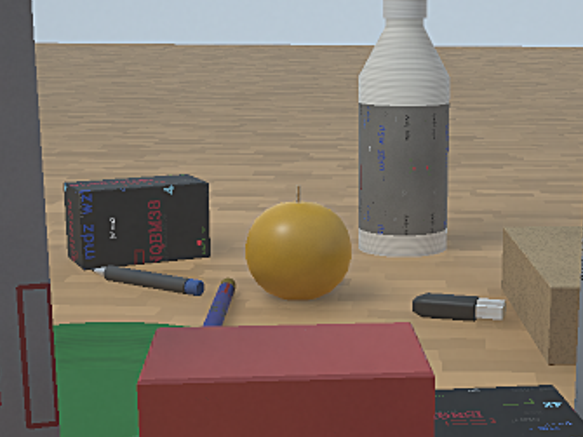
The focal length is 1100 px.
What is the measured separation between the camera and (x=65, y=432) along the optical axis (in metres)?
0.44

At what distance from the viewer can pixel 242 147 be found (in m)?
1.35

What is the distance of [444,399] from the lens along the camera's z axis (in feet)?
1.31

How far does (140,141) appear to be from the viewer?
1410 mm

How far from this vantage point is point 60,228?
2.832 feet
